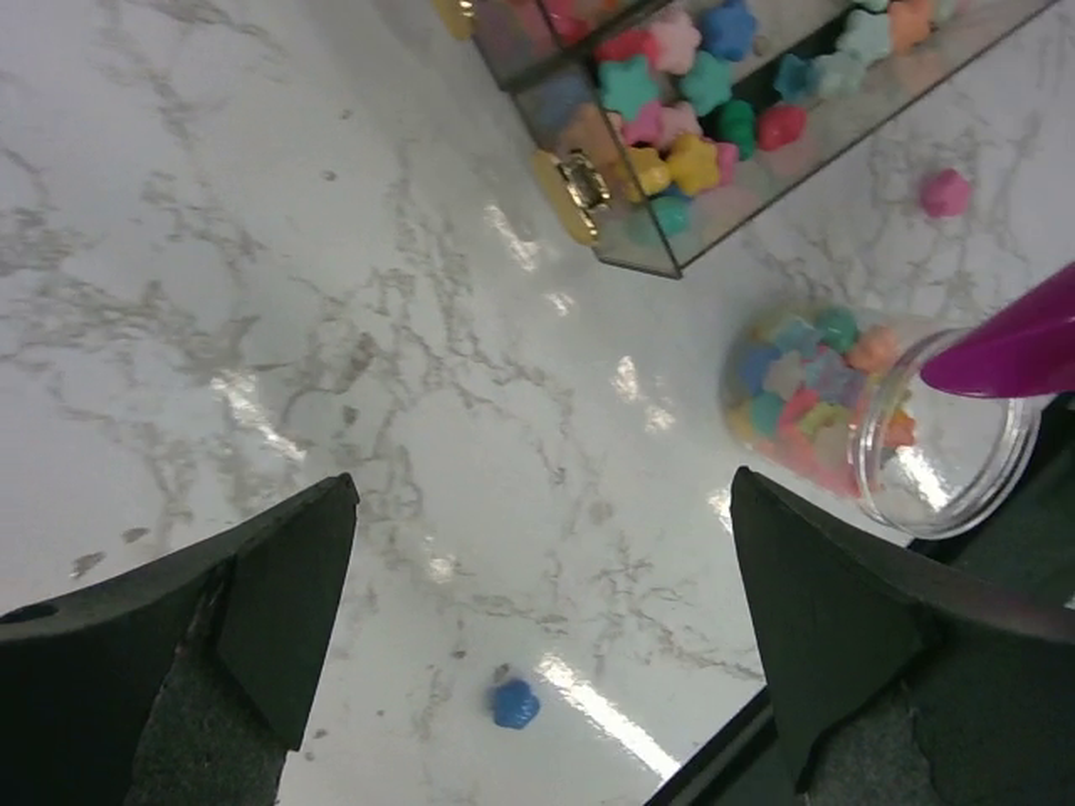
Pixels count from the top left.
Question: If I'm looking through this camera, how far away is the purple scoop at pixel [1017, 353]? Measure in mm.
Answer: 226 millimetres

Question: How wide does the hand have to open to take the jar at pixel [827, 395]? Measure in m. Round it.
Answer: 0.08 metres

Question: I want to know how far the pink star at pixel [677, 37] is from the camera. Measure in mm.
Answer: 255 millimetres

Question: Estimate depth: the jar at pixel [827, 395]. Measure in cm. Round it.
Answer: 28 centimetres

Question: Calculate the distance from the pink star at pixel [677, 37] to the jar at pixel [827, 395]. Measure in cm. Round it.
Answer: 16 centimetres

